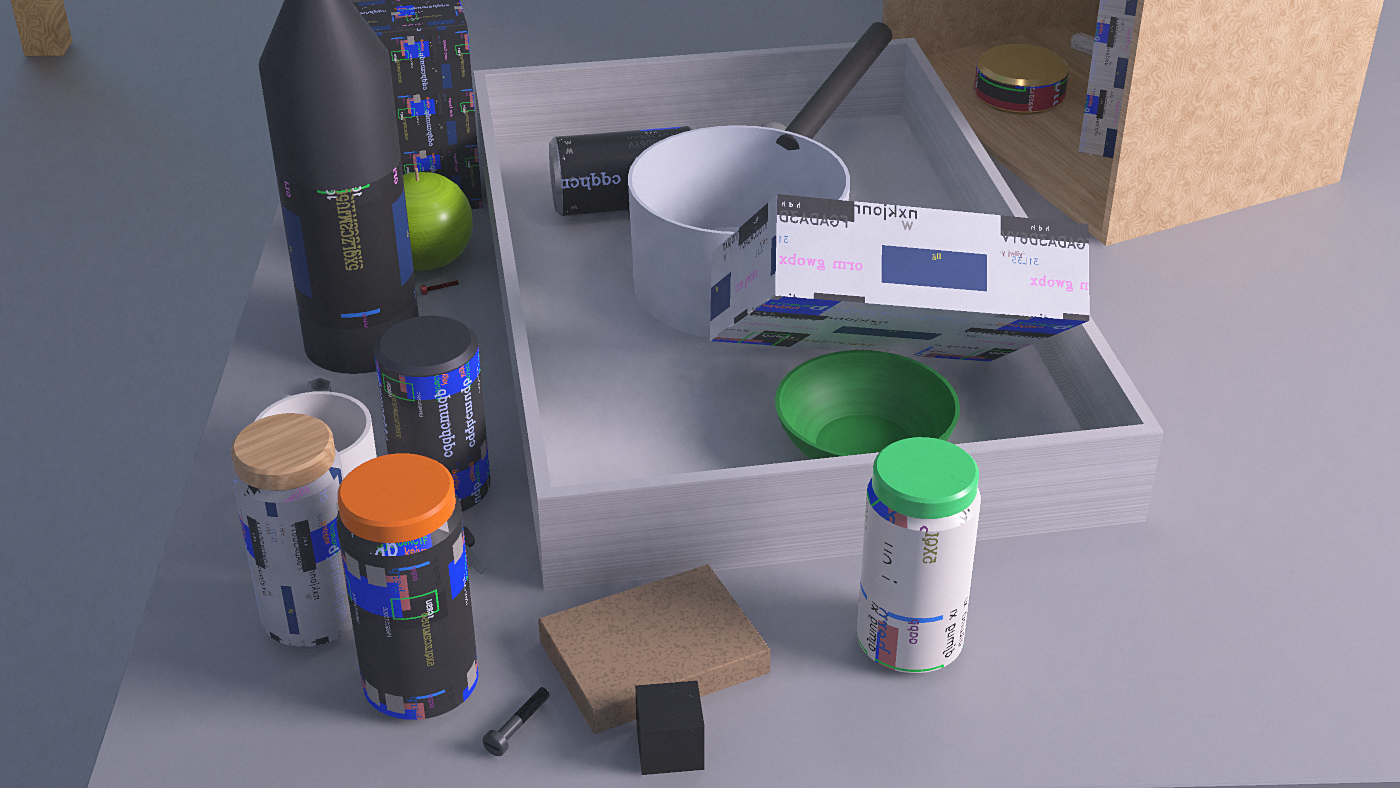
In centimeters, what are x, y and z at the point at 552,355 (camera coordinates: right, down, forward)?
(-11.1, -2.9, 131.4)

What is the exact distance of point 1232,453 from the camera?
1.22 metres

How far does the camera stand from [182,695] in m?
1.04

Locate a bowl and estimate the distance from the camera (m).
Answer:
(863, 403), 1.250 m

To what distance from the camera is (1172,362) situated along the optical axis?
131.2 centimetres

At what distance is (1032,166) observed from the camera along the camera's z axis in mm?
1541

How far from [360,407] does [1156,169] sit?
692 millimetres

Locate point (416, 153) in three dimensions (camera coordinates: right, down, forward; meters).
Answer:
(-0.235, -0.199, 1.453)

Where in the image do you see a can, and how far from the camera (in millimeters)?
(436, 399), 1107 millimeters

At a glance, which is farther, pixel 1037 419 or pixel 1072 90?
pixel 1072 90

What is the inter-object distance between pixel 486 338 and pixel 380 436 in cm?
13.8

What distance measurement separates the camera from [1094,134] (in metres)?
1.55

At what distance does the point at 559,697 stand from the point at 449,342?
0.788 feet

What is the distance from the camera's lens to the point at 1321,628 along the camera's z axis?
3.546 feet

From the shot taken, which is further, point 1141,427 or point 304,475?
point 1141,427

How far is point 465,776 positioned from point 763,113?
80.3 centimetres

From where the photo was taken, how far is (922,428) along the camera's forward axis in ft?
4.01

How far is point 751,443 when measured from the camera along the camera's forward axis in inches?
48.31

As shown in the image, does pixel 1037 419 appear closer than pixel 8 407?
Yes
